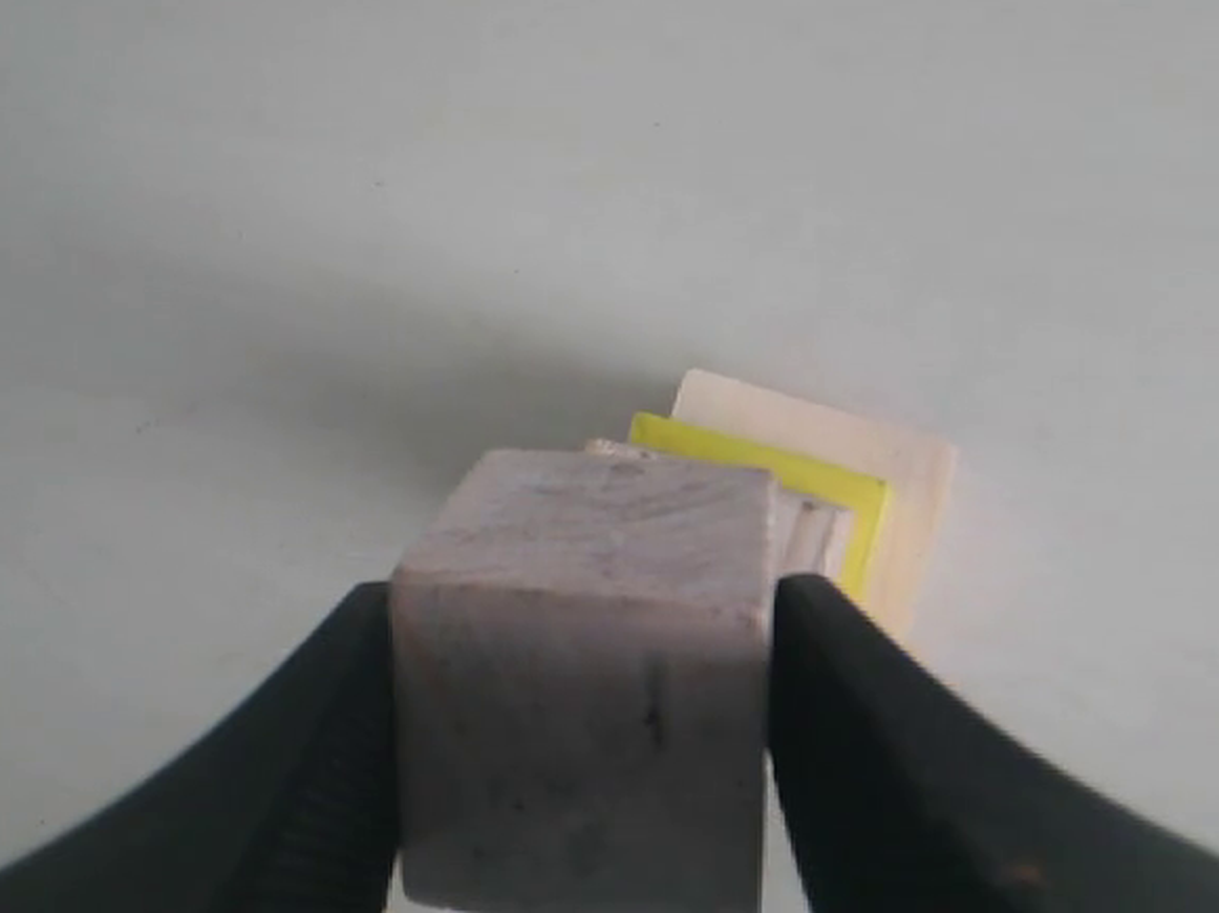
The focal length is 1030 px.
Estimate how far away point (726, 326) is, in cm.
38.5
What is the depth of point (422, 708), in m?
0.105
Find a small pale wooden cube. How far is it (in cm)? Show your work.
Location: (578, 607)
Edges: (397, 679), (764, 687)
Span in the image = √((764 − 397)² + (687 − 679)²) = 367 px
Actual span ≈ 3.6 cm
Distance = focal length × actual span ÷ span in the image = 1030 × 3.6 ÷ 367 = 10.1 cm
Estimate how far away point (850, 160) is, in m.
0.378
